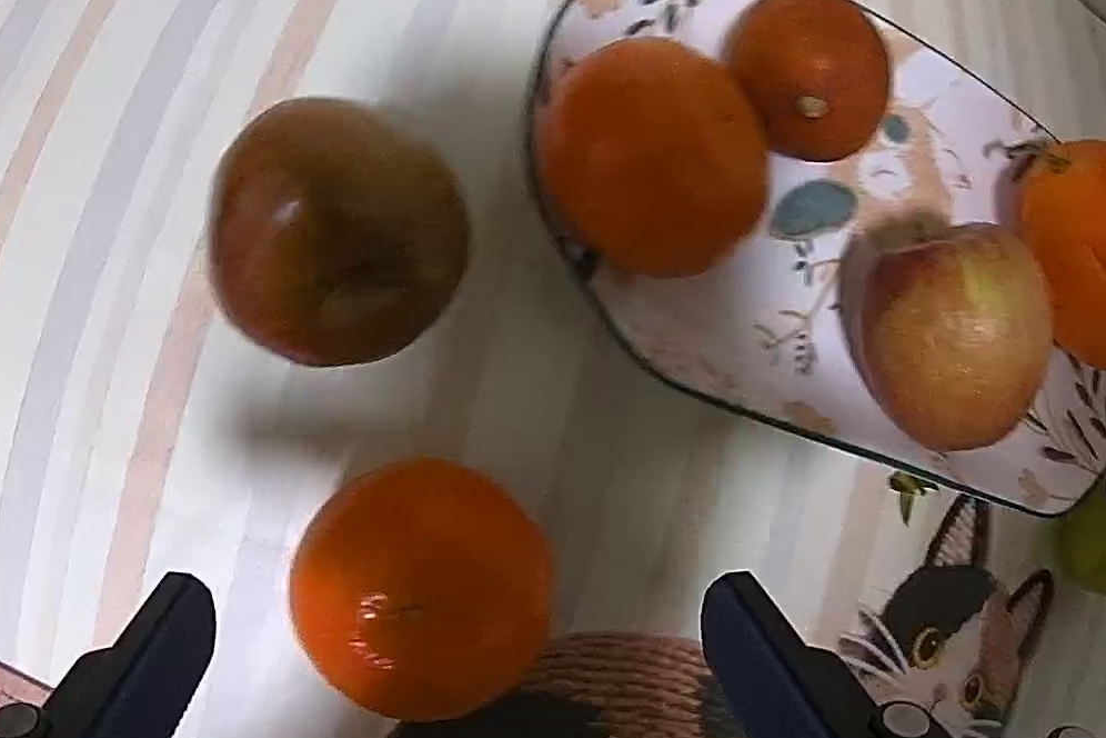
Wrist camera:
1. If one sentence says the dark red apple is not left of centre and another says the dark red apple is not right of centre, which sentence is correct, the first or the second?
the second
2. Should someone behind the camera, looking the same way, grab the dark red apple with their left or right hand to avoid reaching across their body?
left
3. In image coordinates where y increases downward, which object has the bigger y value: the dark red apple or the loose orange located at (420, 588)?
the loose orange
